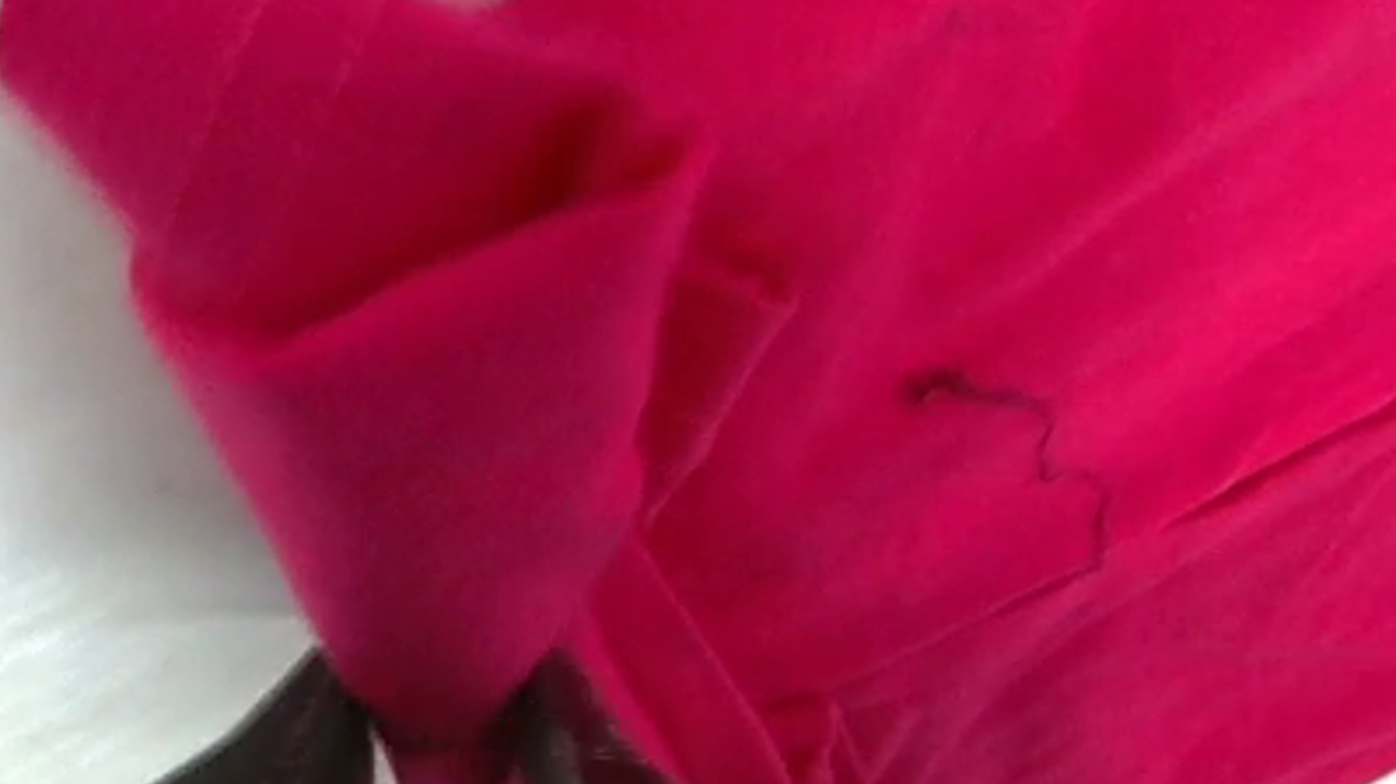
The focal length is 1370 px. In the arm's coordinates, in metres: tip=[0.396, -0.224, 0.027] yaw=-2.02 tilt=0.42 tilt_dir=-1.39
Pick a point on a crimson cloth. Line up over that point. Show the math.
Crimson cloth: at (991, 309)
Where the gripper would land: (447, 665)
Gap right in the image ≈ 0.069 m
Gap up in the image ≈ 0.027 m
Image right, in the arm's axes = (cos(yaw), sin(yaw)) = (cos(-2.02), sin(-2.02)) = (-0.434, -0.901)
Image up, in the arm's axes = (-sin(yaw), cos(yaw)) = (0.901, -0.434)
Move = gap right × image right + gap up × image up = 0.069 × (-0.434, -0.901) + 0.027 × (0.901, -0.434) = (-0.006, -0.074) m
Goal = tip + move = (0.396, -0.224) + (-0.006, -0.074) = (0.390, -0.298) m
Distance to move = √((-0.006)² + (-0.074)²) = 0.074 m
Already lined up (within 0.02 m)? 0.074 ≥ 0.02, so no
